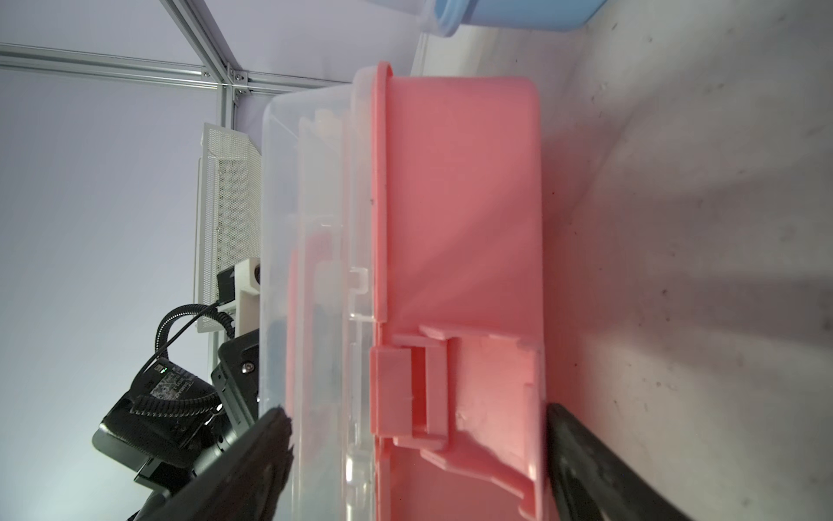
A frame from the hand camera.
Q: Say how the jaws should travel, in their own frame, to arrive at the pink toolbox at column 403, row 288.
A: 0.3 centimeters left, 3.8 centimeters up and 1.6 centimeters forward to get there.
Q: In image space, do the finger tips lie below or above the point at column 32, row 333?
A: In the image, the finger tips are below the point at column 32, row 333.
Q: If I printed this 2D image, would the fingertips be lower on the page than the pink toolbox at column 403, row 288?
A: Yes.
